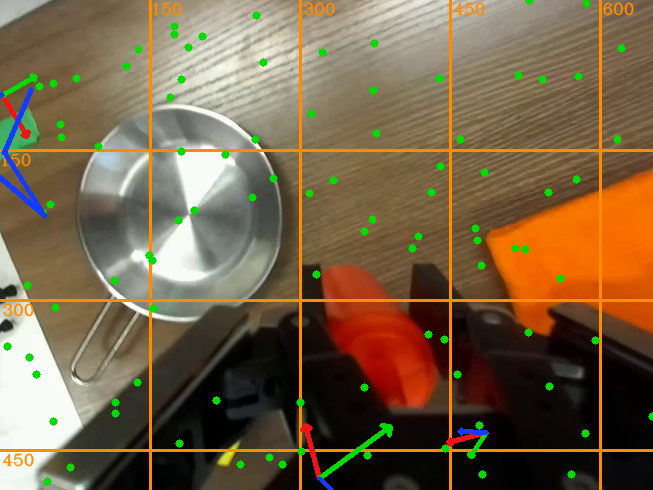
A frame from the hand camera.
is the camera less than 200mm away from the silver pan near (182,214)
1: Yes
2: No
2
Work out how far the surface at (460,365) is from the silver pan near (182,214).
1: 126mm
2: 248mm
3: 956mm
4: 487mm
2
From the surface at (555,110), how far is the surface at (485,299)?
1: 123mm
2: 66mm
1
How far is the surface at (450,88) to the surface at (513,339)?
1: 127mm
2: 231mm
2
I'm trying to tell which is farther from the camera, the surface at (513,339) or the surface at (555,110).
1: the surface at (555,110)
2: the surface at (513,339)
1
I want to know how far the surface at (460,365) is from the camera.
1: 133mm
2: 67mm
1
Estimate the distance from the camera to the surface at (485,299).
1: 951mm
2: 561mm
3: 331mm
3
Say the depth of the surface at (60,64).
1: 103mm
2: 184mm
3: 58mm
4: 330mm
4
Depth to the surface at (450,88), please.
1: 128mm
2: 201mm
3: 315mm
3
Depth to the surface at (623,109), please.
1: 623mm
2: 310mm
2
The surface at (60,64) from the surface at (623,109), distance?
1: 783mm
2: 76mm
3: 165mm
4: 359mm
4
